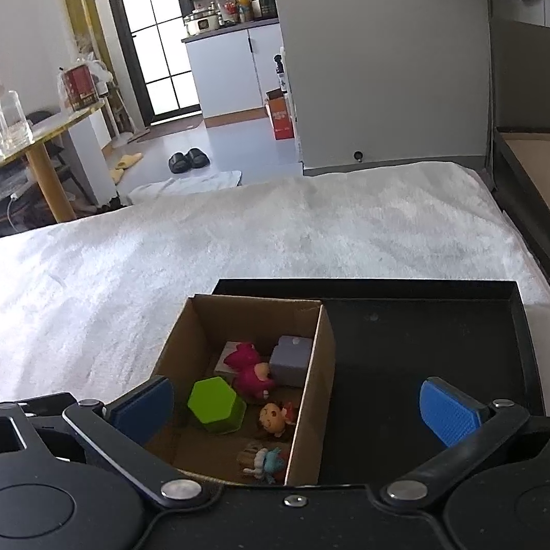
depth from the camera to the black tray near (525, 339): 38.8 cm.
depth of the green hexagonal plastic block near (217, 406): 36.0 cm.
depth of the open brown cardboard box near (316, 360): 34.4 cm.
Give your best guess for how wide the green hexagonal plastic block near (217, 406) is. About 6.6 cm.
